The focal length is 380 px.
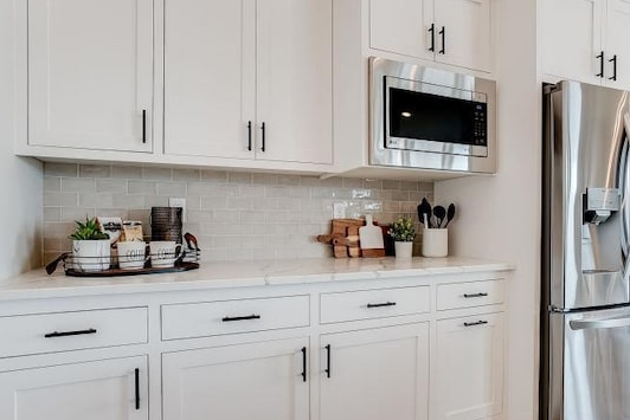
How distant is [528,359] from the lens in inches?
73.0

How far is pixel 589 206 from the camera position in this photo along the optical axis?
1.82 m

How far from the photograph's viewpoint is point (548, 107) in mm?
1849

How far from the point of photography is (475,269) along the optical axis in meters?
1.85

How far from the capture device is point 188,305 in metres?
1.37

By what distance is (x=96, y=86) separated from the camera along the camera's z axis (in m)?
1.59

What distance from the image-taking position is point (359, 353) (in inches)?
64.5

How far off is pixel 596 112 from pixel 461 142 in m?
0.63

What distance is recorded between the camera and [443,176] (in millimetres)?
2310

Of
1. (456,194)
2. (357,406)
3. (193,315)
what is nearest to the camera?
(193,315)

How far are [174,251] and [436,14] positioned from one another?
1.76 m

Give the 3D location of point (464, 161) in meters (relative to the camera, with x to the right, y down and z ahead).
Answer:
(0.79, -0.25, 1.99)

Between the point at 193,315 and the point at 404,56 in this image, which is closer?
the point at 193,315

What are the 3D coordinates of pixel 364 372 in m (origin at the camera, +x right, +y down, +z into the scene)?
(0.22, 0.71, 1.65)

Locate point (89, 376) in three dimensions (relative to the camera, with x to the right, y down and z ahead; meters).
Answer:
(-0.75, 0.56, 1.26)

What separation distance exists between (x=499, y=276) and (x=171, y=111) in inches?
70.1

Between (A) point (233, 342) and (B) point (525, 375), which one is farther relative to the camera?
(B) point (525, 375)

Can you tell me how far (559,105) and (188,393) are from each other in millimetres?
2041

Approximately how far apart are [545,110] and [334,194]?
3.84 ft

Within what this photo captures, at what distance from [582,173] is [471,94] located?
661mm

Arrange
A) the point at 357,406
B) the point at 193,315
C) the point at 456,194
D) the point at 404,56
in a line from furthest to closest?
the point at 456,194 → the point at 404,56 → the point at 357,406 → the point at 193,315

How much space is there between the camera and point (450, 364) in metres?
1.83

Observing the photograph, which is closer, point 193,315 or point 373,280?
point 193,315
